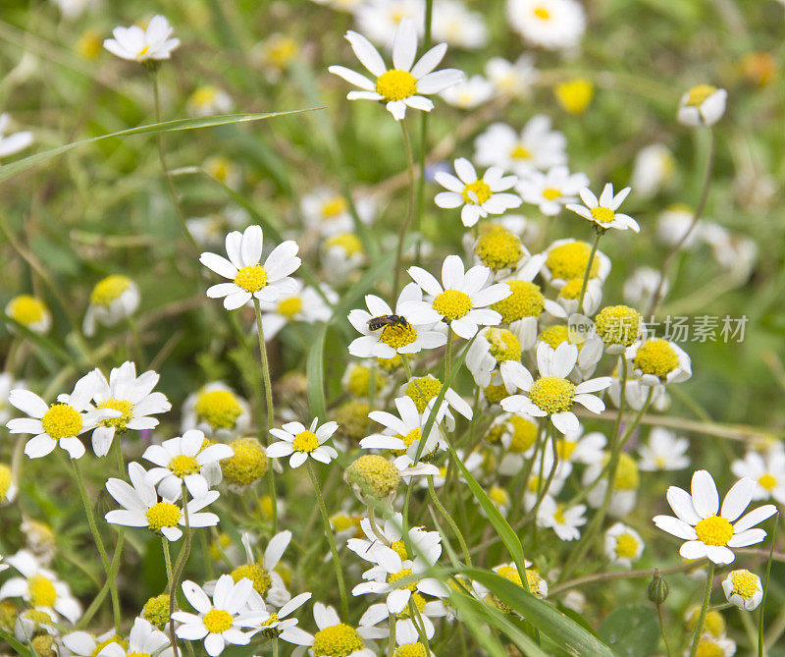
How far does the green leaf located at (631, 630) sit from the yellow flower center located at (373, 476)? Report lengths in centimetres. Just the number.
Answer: 7
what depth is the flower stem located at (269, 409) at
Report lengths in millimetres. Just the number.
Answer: 231
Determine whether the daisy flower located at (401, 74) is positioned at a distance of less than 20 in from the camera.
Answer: yep
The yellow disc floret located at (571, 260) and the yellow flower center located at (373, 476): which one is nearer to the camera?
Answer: yellow flower center
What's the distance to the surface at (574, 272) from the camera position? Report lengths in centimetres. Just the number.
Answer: 26
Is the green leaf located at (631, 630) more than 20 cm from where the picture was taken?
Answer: yep
